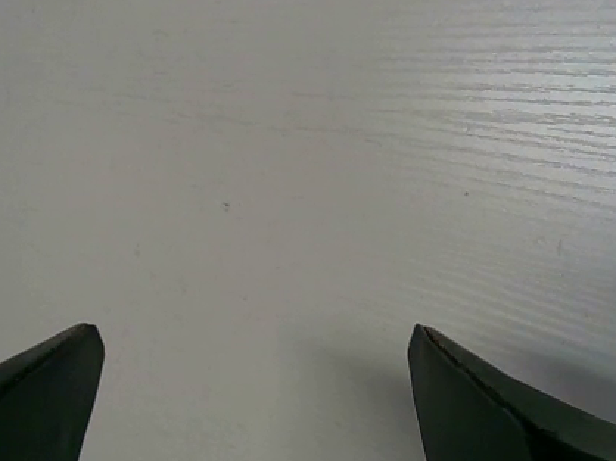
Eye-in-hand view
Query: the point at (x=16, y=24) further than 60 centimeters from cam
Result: No
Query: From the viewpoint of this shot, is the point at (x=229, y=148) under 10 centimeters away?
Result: No
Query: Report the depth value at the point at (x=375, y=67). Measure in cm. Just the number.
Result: 24
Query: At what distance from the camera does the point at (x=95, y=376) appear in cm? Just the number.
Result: 14
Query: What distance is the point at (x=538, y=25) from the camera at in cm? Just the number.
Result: 21
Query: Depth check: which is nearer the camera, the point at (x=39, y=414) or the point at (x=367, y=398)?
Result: point at (x=39, y=414)
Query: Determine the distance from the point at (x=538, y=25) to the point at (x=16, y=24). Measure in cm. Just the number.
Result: 33
